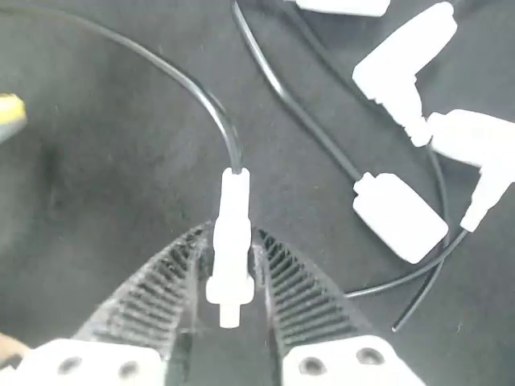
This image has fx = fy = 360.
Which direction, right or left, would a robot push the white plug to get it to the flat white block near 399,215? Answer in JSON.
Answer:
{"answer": "right"}
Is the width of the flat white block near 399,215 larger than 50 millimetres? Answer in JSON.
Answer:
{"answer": false}
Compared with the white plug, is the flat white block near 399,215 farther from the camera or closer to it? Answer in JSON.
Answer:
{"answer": "farther"}
